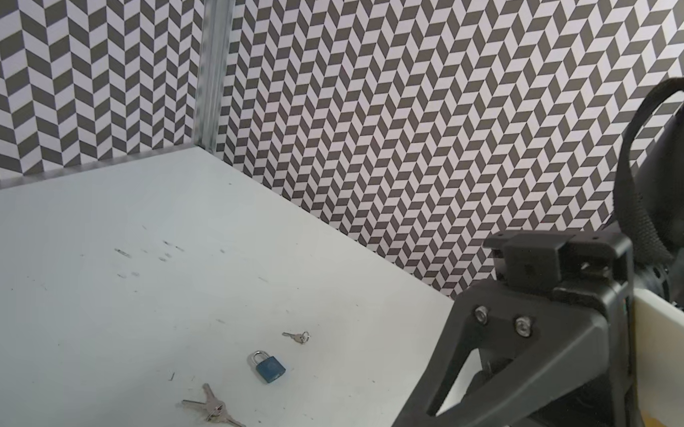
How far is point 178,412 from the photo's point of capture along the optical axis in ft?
1.19

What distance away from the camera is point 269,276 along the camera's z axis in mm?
556

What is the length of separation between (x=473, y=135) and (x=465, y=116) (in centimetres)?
3.6

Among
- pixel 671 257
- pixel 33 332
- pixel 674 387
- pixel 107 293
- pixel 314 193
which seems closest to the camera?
pixel 674 387

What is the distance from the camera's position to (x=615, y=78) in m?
0.50

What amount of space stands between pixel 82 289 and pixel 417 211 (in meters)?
0.54

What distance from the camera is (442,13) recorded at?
59.4cm

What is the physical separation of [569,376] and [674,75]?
0.64 m

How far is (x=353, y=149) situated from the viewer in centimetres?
74.1

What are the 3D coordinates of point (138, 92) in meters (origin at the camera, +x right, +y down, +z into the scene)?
(-0.325, -0.179, 0.701)

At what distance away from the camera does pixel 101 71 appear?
0.64 meters

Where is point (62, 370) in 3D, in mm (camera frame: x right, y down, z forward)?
(-259, 145, 375)

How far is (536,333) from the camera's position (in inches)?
4.17

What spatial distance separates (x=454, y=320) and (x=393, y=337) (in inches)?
16.58

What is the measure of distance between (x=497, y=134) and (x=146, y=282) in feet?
1.94

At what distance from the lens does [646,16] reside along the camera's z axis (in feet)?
1.53

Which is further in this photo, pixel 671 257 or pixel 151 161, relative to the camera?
pixel 151 161

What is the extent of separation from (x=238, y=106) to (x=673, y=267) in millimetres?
808

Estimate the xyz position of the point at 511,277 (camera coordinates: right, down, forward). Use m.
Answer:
(0.075, 0.026, 0.135)

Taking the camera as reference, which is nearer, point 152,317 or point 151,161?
point 152,317

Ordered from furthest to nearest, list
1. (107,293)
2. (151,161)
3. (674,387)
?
(151,161)
(107,293)
(674,387)

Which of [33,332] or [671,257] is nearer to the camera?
[671,257]

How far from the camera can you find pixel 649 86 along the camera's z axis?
0.48 metres
